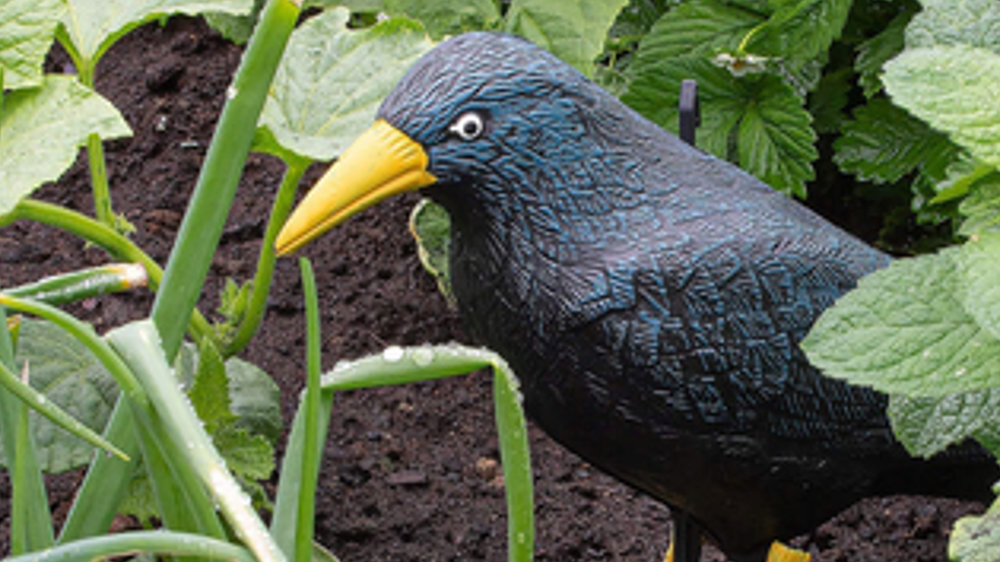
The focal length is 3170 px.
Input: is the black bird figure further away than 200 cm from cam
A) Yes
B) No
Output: B
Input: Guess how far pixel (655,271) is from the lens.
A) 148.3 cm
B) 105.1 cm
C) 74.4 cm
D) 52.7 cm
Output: B
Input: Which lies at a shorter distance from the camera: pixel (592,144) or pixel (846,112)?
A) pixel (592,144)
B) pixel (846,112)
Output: A
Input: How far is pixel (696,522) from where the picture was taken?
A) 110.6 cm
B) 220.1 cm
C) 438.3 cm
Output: A
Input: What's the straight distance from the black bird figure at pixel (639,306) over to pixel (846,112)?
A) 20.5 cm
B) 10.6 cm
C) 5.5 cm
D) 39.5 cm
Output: D
